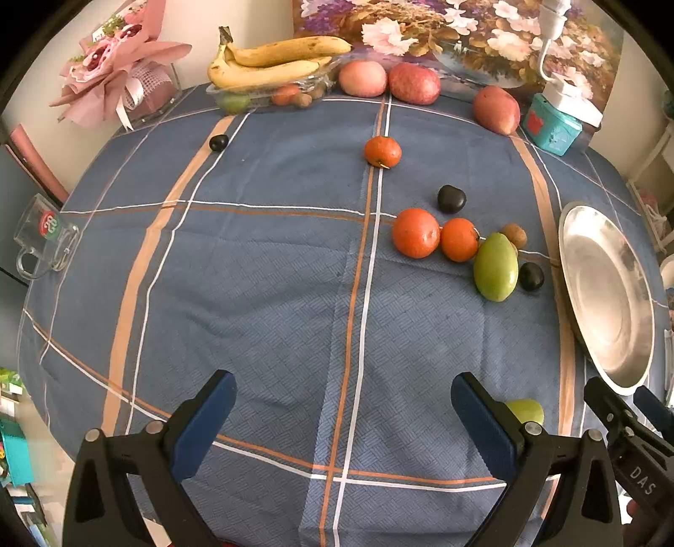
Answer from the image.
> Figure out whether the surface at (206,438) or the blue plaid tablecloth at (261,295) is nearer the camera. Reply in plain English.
Measured from the camera, the closer of the blue plaid tablecloth at (261,295) and the surface at (206,438) is the surface at (206,438).
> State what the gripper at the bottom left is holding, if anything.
Nothing; it's empty.
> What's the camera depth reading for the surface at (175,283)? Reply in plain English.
In this image, the depth of the surface at (175,283) is roughly 0.207 meters.
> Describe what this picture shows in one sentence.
Black robot grippers reach over a table with a blue striped tablecloth, on which there are various fruits, a shiny metal bowl, a clear glass mug and a pink bouquet.
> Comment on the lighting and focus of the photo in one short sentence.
The scene is evenly lit and mostly in clear focus, with dark corners.
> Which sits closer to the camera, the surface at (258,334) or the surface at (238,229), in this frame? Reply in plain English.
Checking the surface at (258,334) against the surface at (238,229), the one with less depth is the surface at (258,334).
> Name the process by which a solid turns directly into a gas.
Sublimation
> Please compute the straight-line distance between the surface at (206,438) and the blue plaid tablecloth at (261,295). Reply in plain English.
Between the surface at (206,438) and the blue plaid tablecloth at (261,295), the distance is 0.139 meters.
